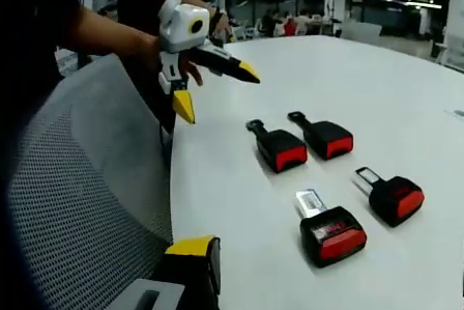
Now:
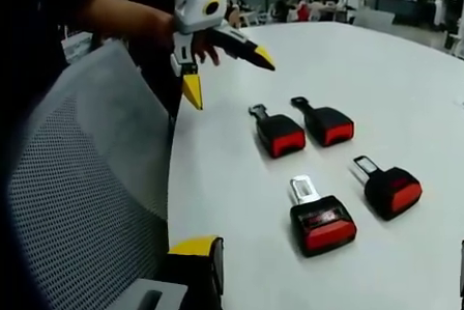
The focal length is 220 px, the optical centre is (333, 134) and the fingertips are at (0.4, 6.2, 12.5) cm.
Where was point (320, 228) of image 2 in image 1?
[333, 239]
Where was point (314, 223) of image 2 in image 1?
[326, 234]
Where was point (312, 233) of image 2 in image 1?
[325, 244]
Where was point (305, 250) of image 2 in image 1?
[317, 260]
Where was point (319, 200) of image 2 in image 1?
[328, 211]
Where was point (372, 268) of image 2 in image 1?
[383, 273]
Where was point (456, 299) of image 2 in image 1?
[458, 300]
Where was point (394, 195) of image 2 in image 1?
[398, 203]
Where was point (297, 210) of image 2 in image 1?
[308, 223]
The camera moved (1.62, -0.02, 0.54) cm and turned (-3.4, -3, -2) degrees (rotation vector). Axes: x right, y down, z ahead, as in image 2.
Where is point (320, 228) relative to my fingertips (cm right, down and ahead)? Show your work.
Match in image 1: (333, 239)
Lens distortion: small
With the camera's turn undone = (333, 239) rotated by (3.4, 3, 2) degrees = (341, 224)
Disparity in x = 341 - 320 = 21 px
Pixels from centre = 341 - 333 = 8 px
Depth = (focal length × move right - pixels from centre × move ahead) / disparity = (220 × 1.62 - 8 × 0.54) / 21 = (356.4 - 4.32) / 21 = 352.08 / 21 = 16.8 cm
Right of the camera ≈ -1.0 cm
Down from the camera ≈ 7.7 cm
From the fingertips = (right, down, depth) - fingertips = (-1.0, 7.7, 16.8) - (0.4, 6.2, 12.5) = (-1.4, 1.5, 4.3) cm
Would closing now pinch that exact spot? no
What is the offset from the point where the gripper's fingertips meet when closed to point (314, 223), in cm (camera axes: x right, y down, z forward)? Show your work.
Match in image 1: (326, 234)
Lens distortion: small
With the camera's turn undone = (326, 234) rotated by (3.4, 3, 2) degrees = (334, 218)
Disparity in x = 334 - 314 = 20 px
Pixels from centre = 334 - 333 = 1 px
Depth = (focal length × move right - pixels from centre × move ahead) / disparity = (220 × 1.62 - 1 × 0.54) / 20 = (356.4 - 0.54) / 20 = 355.86 / 20 = 17.8 cm
Right of the camera ≈ -1.6 cm
Down from the camera ≈ 7.6 cm
From the fingertips = (right, down, depth) - fingertips = (-1.6, 7.6, 17.8) - (0.4, 6.2, 12.5) = (-2.0, 1.4, 5.3) cm
Would closing now pinch that exact spot? no
